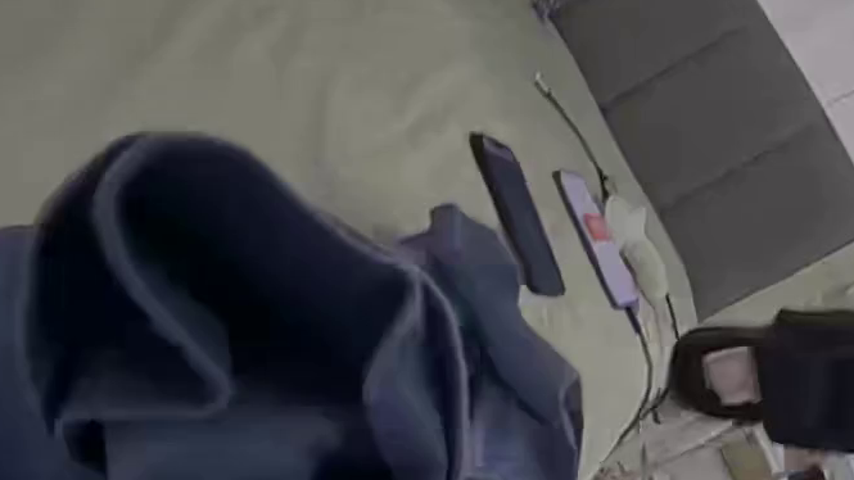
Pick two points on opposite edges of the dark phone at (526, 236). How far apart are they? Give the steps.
Real span ≈ 14.9 cm
Edges: (489, 136), (548, 295)
Span in pixels = √((548 − 489)² + (295 − 136)²) = 170 px
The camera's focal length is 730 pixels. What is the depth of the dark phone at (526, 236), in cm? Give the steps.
Distance from the camera = focal length × real span ÷ span in pixels = 730 × 14.9 ÷ 170 = 64.0 cm
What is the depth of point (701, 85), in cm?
95.0
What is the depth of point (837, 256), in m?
0.86
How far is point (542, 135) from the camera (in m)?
0.79
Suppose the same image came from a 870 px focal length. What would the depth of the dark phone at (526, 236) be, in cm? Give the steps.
Distance from the camera = focal length × real span ÷ span in pixels = 870 × 14.9 ÷ 170 = 76.3 cm
